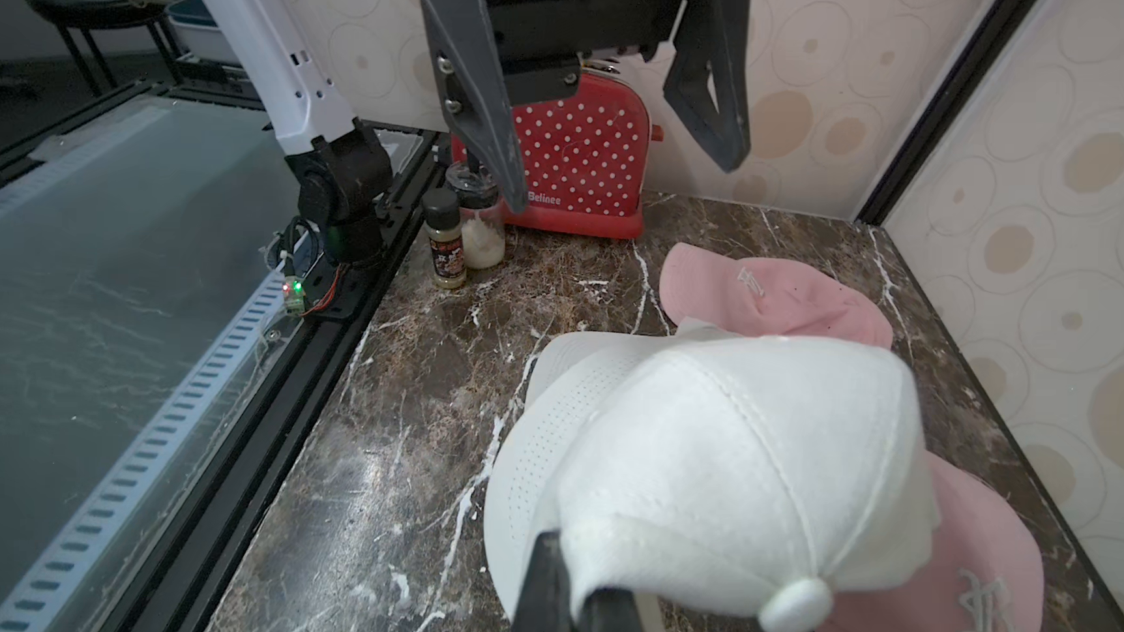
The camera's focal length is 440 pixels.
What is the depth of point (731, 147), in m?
0.193
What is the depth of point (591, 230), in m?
0.589
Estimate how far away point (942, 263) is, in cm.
63.5
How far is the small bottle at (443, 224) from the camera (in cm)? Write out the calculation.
True size ≈ 11.2 cm
Edge pixels: (438, 188), (453, 289)
Size in pixels = √((453 - 438)² + (289 - 188)²) = 102 px
Distance from the camera = focal length · true size / size in pixels = 440 · 11.2 / 102 = 48.3 cm
